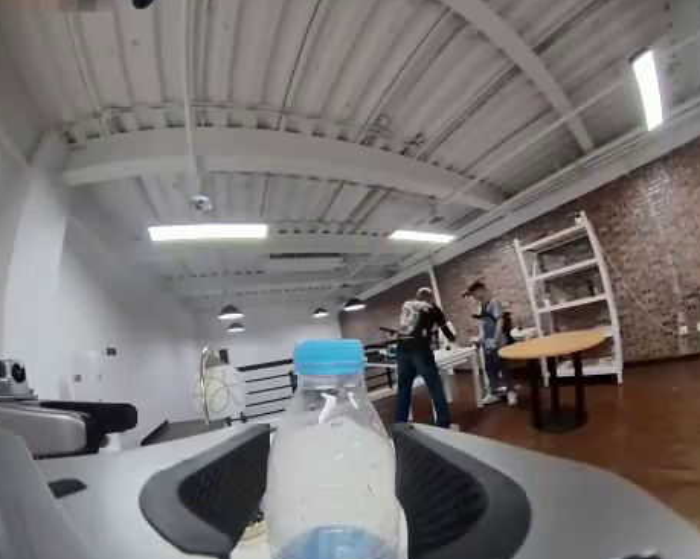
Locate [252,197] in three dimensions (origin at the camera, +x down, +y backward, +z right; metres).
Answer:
(-1.050, -2.684, -1.195)

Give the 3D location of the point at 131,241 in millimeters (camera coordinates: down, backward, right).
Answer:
(-669, -2617, -3211)

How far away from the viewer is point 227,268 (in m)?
4.542

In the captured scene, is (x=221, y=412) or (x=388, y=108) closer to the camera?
(x=221, y=412)

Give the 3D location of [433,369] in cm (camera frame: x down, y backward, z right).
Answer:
(90.2, -218.5, 87.0)

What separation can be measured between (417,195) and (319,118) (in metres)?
2.006

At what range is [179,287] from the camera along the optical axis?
14.007 feet

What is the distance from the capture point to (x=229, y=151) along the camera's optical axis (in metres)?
1.604

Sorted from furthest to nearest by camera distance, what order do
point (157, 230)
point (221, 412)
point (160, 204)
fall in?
point (160, 204) > point (157, 230) > point (221, 412)

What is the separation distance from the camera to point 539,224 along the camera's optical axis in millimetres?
3175

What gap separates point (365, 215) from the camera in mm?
3753

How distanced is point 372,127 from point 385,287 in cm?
484.0

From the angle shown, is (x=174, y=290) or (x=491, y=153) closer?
(x=491, y=153)

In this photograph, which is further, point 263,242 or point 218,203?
point 263,242

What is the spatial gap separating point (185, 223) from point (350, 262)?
3262 millimetres

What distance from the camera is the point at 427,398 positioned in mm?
3381

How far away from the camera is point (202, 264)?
404.2 centimetres

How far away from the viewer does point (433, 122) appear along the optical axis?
6.889 feet

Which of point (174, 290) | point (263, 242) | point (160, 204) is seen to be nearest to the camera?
point (160, 204)

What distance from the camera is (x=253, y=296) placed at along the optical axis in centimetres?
548.9

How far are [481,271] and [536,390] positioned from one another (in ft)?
9.380

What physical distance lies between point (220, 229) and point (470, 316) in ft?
14.922

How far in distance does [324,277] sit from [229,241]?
9.020ft
